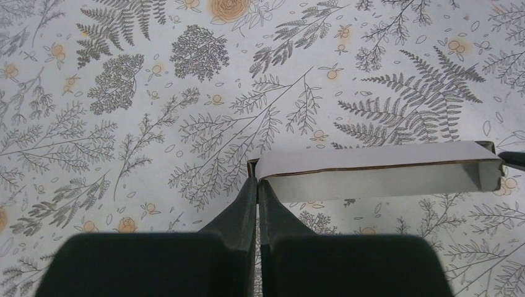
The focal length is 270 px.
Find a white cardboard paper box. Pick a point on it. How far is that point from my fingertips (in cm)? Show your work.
Where the fingertips would meet: at (259, 184), depth ≈ 14.9 cm
White cardboard paper box: at (451, 167), depth ≈ 13.6 cm
Ahead = object depth − fingertip depth = 13.6 − 14.9 = -1.3 cm
Right of the fingertips ≈ 9.9 cm
Down from the fingertips ≈ -1.0 cm
Total distance = √(ahead² + right² + down²) = √((-1.3)² + 9.9² + (-1.0)²) = 10.0 cm
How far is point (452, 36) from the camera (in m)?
0.23
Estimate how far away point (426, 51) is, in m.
0.23
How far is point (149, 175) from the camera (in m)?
0.25
